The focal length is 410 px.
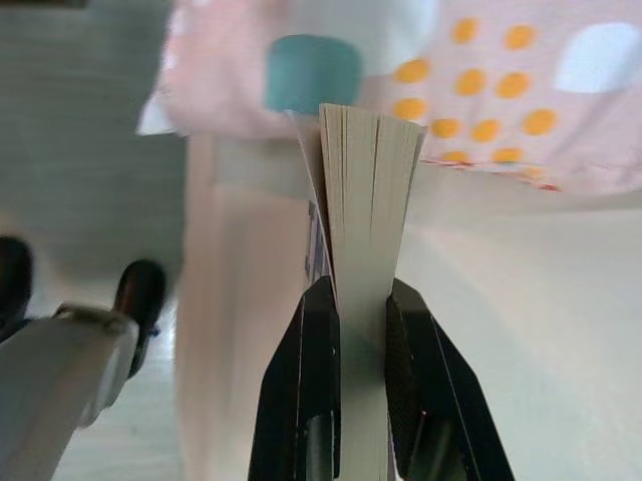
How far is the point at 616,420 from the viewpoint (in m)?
0.291

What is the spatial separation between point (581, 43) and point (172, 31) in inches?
7.83

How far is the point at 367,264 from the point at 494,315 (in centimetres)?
22.4

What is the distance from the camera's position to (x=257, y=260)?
25.8cm

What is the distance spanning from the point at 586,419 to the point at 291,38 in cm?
31.4

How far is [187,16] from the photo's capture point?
20.0cm

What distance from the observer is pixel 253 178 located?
0.264m

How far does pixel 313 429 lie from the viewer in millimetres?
64

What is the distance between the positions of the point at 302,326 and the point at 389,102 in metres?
0.160

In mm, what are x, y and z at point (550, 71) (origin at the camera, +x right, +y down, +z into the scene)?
(111, -79, 198)

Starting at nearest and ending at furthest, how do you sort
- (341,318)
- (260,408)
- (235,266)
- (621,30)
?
(260,408) → (341,318) → (621,30) → (235,266)

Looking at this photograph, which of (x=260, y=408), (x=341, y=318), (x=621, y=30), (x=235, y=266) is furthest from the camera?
(x=235, y=266)

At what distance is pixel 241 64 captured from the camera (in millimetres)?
205

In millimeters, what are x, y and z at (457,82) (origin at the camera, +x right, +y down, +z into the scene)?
(67, -75, 202)

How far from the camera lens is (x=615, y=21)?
0.617ft

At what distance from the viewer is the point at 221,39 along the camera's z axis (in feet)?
0.657

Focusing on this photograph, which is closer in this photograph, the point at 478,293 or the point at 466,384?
the point at 466,384

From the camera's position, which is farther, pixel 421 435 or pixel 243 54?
pixel 243 54

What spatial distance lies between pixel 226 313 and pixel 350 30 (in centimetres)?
17.4

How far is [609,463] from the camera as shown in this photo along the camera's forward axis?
28.8 centimetres

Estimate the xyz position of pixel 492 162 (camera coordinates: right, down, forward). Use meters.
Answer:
(0.098, -0.041, 0.235)

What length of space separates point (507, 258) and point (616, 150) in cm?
9.3

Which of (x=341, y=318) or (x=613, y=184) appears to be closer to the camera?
(x=341, y=318)
